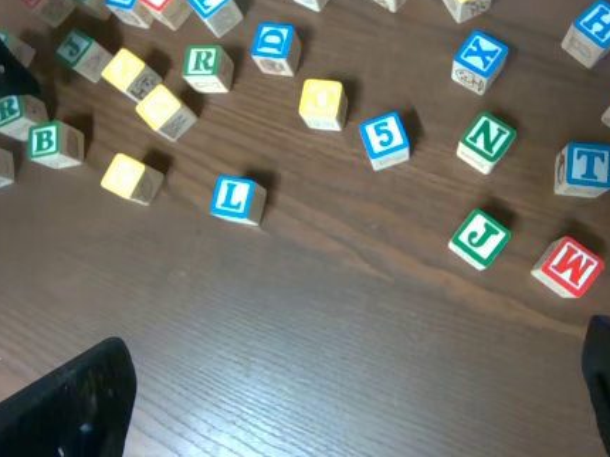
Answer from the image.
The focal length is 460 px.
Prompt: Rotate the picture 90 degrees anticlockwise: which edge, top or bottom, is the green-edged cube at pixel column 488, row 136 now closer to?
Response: top

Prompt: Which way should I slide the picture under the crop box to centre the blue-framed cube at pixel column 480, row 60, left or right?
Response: left

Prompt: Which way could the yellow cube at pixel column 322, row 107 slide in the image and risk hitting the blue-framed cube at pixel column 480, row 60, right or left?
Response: right

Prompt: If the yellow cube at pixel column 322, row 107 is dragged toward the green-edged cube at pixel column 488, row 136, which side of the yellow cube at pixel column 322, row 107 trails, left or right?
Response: left

